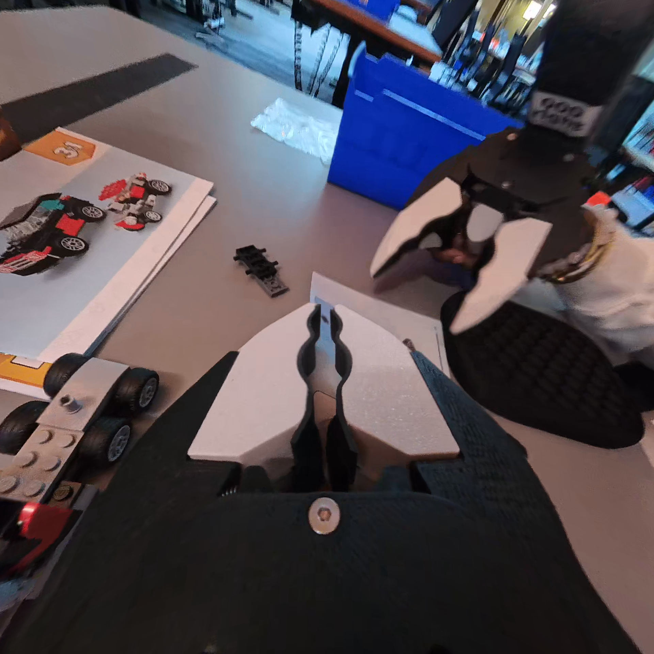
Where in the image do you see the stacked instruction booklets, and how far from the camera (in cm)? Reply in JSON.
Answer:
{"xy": [117, 247], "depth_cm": 18.6}

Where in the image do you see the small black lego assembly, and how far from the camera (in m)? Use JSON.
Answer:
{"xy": [261, 269], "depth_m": 0.209}

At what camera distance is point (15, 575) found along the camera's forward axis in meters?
0.080

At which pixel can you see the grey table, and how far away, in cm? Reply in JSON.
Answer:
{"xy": [226, 166], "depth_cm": 28.9}

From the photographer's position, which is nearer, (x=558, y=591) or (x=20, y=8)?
(x=558, y=591)

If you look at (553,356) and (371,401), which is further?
(553,356)

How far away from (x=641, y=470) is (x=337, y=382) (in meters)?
0.264

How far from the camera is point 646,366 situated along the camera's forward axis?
1.061ft

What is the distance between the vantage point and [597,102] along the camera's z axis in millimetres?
151

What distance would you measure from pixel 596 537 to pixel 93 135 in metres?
0.498

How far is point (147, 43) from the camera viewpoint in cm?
41.2

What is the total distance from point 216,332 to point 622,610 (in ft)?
0.934

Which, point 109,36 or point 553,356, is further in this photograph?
point 109,36

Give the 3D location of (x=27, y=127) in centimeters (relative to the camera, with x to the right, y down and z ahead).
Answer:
(-24.9, -16.6, 22.8)

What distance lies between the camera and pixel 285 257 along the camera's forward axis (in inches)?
9.32

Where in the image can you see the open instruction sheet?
(371,311)

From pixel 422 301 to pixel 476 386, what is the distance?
0.090 m

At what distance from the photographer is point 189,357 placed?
0.161 meters

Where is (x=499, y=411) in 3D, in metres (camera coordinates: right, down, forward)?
(0.130, 0.063, 0.206)

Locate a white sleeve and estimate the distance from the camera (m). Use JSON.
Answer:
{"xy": [616, 300], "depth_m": 0.258}

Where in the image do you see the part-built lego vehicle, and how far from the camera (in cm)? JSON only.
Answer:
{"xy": [81, 407], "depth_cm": 11.3}

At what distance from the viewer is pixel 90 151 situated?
0.753 feet

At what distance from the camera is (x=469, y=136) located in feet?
0.892
